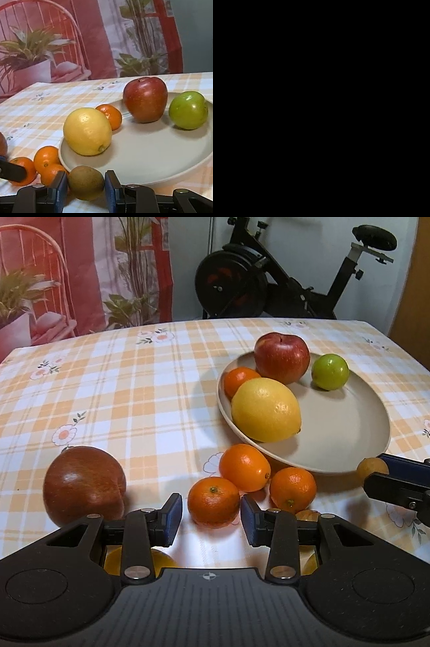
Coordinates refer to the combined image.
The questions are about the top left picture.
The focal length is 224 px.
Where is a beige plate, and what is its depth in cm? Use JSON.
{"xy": [195, 154], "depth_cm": 20.9}
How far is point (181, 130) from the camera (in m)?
0.253
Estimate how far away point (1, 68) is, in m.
0.732
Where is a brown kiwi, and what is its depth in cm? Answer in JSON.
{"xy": [86, 182], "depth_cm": 13.3}
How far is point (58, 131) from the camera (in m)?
0.365
